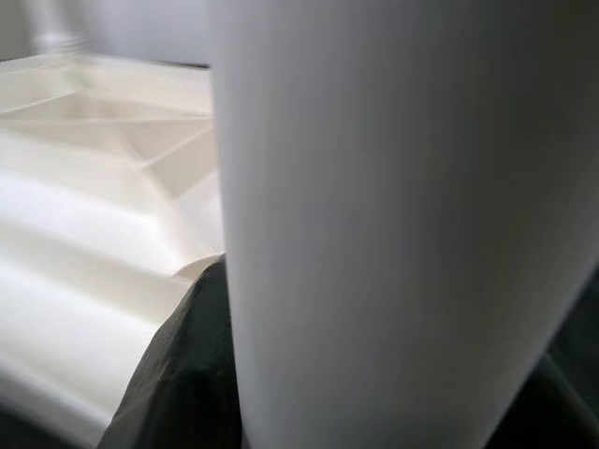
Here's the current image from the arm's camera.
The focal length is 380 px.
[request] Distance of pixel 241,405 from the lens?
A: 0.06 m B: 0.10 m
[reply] A
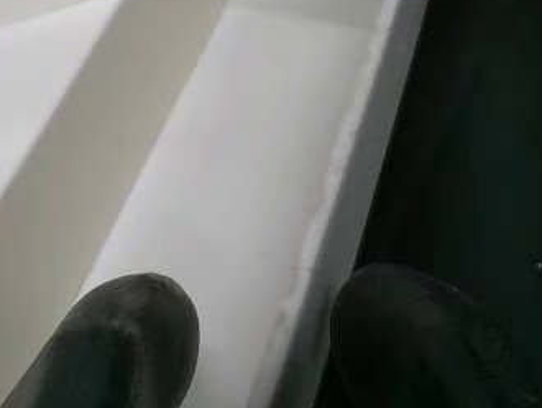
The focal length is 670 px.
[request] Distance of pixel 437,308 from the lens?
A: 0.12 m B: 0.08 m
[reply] B
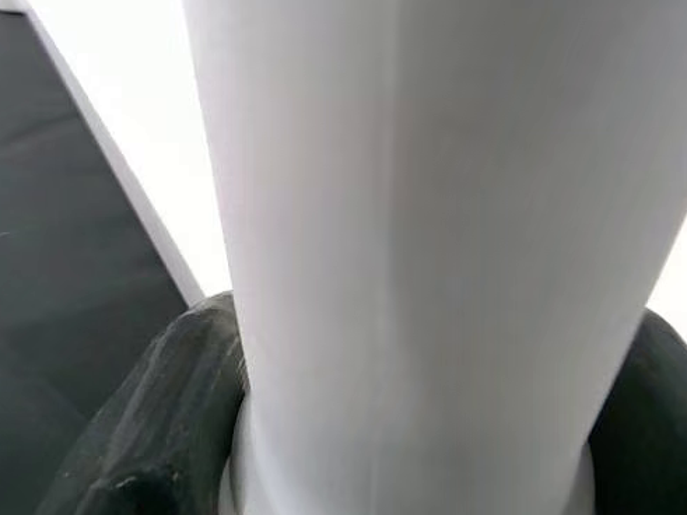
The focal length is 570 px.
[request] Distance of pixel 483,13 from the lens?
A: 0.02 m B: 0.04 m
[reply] B
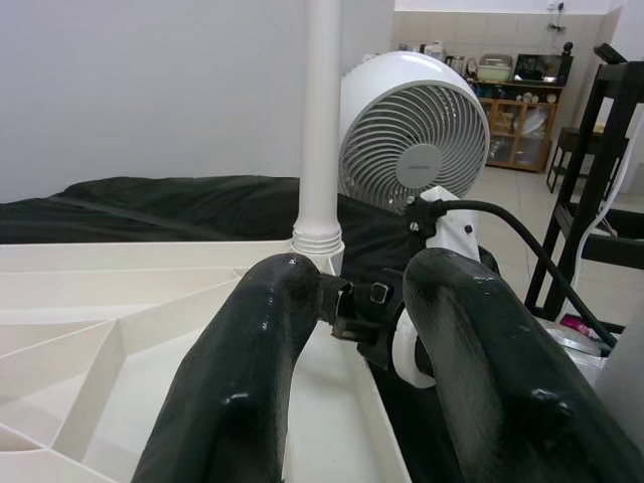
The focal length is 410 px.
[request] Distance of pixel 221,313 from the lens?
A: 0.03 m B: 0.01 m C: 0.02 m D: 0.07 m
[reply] D
